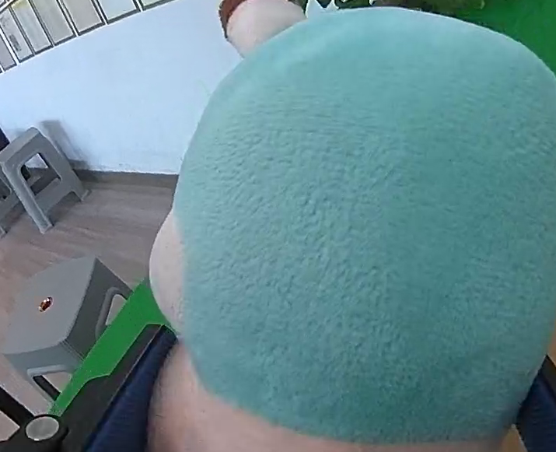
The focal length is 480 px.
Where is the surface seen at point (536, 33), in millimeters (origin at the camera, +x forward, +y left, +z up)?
(615, -395, 298)

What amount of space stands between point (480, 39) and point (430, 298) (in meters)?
0.05

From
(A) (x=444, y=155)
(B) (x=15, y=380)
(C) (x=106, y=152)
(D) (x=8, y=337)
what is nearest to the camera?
(A) (x=444, y=155)

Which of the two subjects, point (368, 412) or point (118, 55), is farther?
point (118, 55)

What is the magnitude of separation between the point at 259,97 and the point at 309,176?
0.02 meters

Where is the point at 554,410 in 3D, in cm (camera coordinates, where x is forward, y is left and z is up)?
(7.7, -5.3, -3.8)

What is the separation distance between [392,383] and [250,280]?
0.101 feet

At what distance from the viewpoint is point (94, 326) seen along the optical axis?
36.13 inches

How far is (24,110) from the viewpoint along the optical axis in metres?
2.00

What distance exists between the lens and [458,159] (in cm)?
7.7

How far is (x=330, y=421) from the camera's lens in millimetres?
80

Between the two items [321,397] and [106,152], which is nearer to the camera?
[321,397]

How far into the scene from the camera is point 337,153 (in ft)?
0.26

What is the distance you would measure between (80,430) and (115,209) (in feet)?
5.95

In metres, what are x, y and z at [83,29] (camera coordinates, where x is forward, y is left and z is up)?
(1.465, 0.697, 0.666)

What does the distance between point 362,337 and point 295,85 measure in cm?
4.6

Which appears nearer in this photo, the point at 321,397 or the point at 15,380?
the point at 321,397

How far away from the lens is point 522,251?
0.257 feet

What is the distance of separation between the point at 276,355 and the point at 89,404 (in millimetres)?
40

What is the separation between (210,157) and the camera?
89 mm

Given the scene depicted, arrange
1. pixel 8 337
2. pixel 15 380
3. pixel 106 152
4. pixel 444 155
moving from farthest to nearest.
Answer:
pixel 106 152 > pixel 15 380 > pixel 8 337 > pixel 444 155

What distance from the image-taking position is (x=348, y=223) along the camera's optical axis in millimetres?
79

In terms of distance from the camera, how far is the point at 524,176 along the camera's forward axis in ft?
0.25
